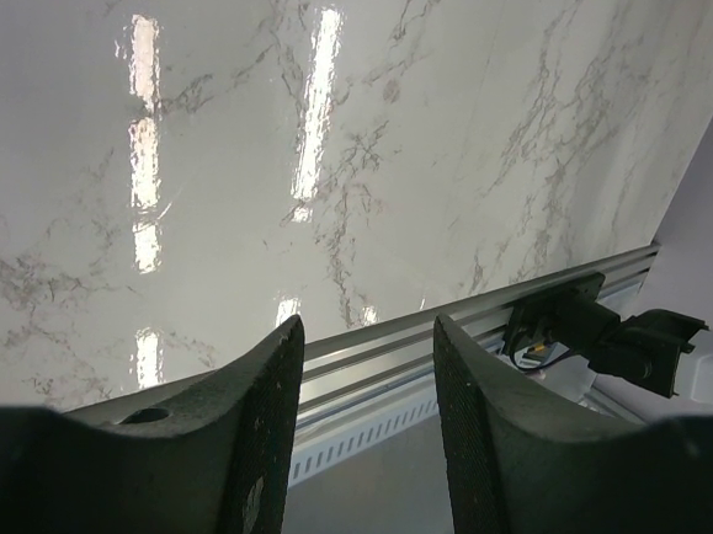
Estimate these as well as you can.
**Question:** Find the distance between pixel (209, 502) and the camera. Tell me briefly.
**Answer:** From the viewpoint of this photo, pixel (209, 502) is 0.065 metres away.

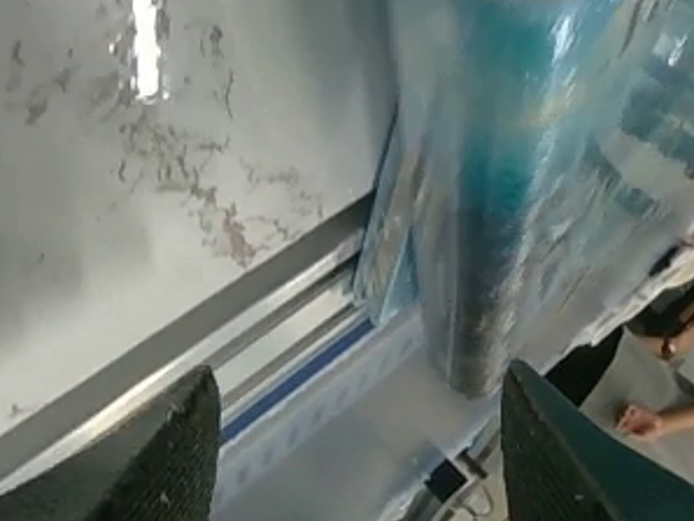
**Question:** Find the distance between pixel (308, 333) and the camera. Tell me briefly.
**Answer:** From the viewpoint of this photo, pixel (308, 333) is 0.255 metres away.

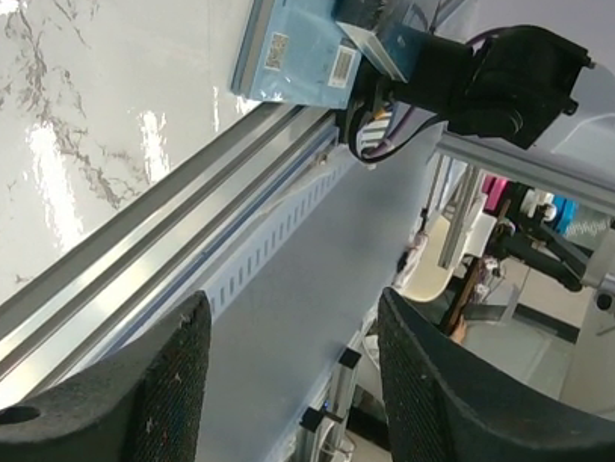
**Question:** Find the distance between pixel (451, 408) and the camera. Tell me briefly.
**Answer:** From the viewpoint of this photo, pixel (451, 408) is 0.077 metres away.

